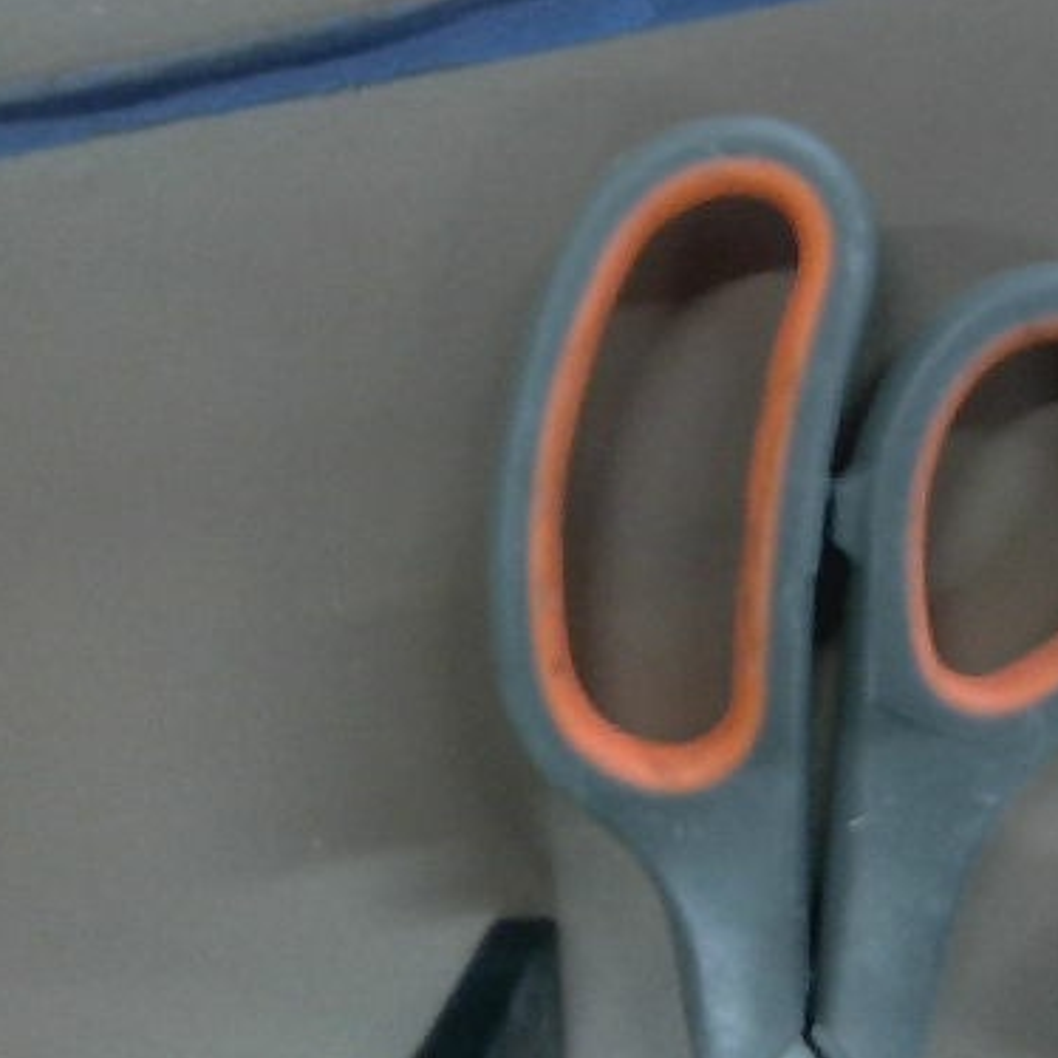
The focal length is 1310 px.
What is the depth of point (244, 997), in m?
0.144
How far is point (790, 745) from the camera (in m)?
0.133
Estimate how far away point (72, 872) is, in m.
0.142
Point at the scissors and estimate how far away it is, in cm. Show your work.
Location: (807, 1031)
Endpoints: (504, 464), (1030, 775)
Span in pixels = sqrt((1030 - 504)^2 + (775 - 464)^2) = 611 px
Actual span ≈ 6.3 cm
Distance = focal length * actual span / span in pixels = 1310 * 6.3 / 611 = 13.5 cm
